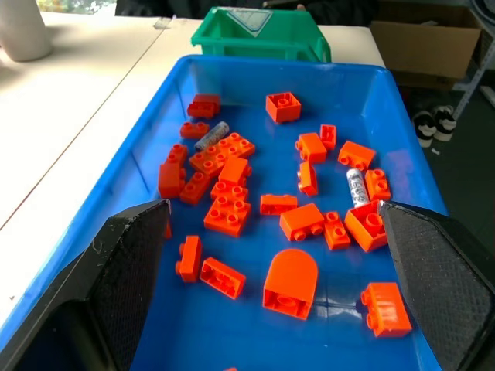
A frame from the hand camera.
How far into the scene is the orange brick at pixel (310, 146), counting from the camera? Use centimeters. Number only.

29.7

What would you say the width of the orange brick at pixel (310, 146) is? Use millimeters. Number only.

23

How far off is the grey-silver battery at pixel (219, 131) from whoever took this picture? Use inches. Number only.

12.5

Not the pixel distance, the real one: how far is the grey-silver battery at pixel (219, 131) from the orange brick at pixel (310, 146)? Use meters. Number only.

0.094

